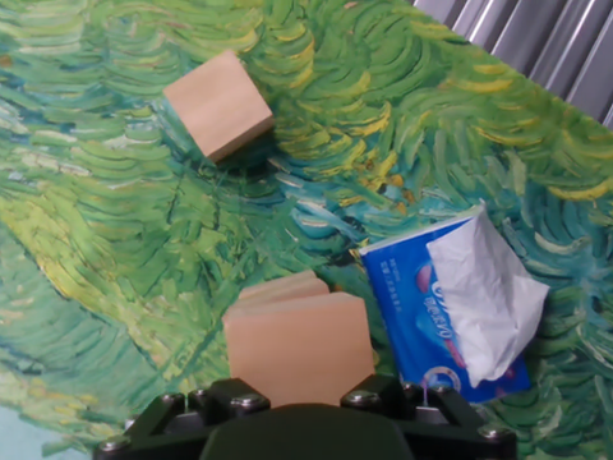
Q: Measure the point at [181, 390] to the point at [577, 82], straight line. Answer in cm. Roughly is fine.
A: Roughly 43 centimetres.
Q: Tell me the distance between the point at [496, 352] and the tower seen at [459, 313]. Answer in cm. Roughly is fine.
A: About 4 centimetres, straight-line.
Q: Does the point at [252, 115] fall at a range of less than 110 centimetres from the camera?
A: Yes
